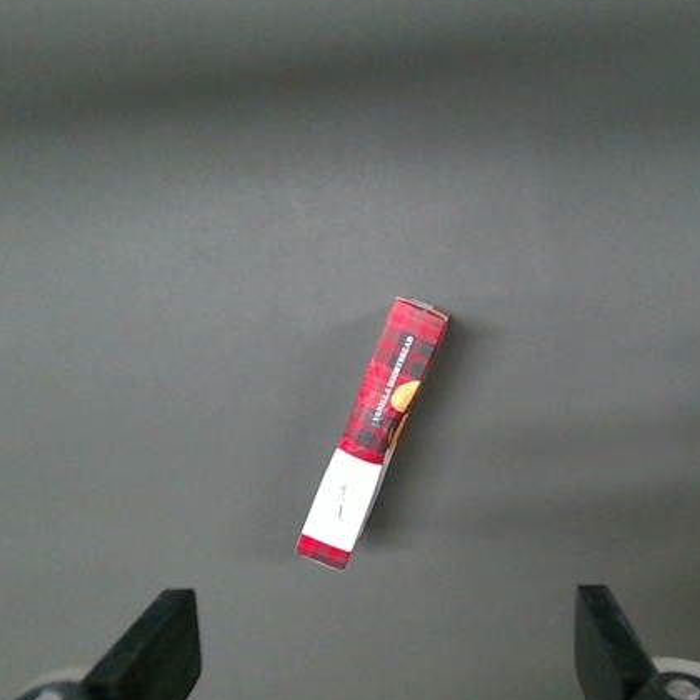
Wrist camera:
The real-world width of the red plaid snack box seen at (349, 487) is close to 39 millimetres.
